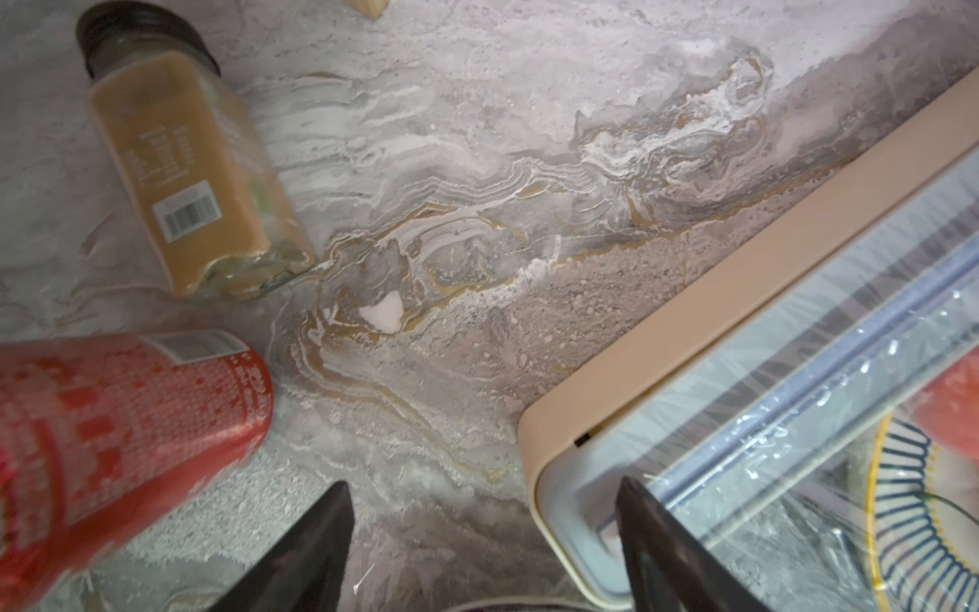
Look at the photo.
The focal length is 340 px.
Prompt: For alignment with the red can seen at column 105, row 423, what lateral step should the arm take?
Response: Seen from the wrist camera, the red can seen at column 105, row 423 is offset from the fingertips by 4.1 inches left.

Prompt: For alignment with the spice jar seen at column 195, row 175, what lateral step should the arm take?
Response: Seen from the wrist camera, the spice jar seen at column 195, row 175 is offset from the fingertips by 4.2 inches left.

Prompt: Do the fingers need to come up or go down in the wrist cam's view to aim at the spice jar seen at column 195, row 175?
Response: In the wrist camera image, pointing straight at the spice jar seen at column 195, row 175 requires the gripper to move up.

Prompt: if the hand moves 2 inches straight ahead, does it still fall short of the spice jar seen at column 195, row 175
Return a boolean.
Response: True

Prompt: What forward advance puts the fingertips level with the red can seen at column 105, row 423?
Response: The remaining forward travel before the fingers are even with the red can seen at column 105, row 423 is 0.3 inches.

